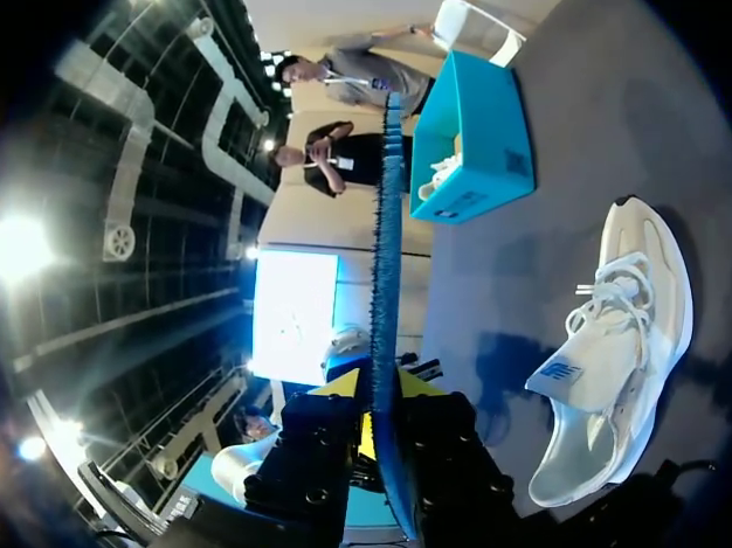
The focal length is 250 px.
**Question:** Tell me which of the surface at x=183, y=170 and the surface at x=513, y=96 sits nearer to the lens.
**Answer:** surface at x=513, y=96

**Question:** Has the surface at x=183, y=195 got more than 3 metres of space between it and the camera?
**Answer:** Yep

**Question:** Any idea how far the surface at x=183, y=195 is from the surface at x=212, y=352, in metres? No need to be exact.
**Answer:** 3.7

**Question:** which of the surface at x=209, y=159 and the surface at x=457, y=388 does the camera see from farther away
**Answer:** surface at x=209, y=159

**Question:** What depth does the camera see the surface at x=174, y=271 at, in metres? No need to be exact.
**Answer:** 3.9

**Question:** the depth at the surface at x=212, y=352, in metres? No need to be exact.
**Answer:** 5.0

